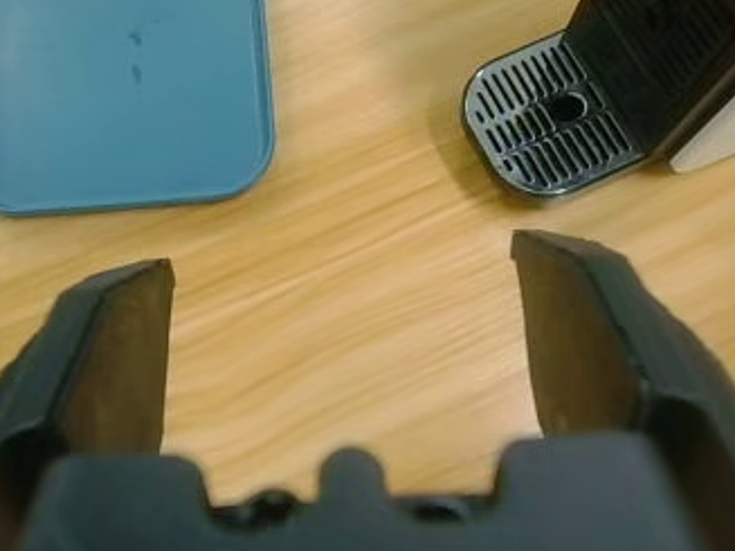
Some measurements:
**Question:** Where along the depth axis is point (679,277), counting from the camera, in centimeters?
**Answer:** about 35.4 centimeters

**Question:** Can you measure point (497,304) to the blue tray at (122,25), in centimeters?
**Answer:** about 26.2 centimeters

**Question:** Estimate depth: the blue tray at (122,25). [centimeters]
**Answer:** about 38.3 centimeters

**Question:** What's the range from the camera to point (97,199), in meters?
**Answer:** about 0.345 meters

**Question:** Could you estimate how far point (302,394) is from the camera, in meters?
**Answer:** about 0.326 meters

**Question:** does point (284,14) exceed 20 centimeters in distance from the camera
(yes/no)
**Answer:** yes

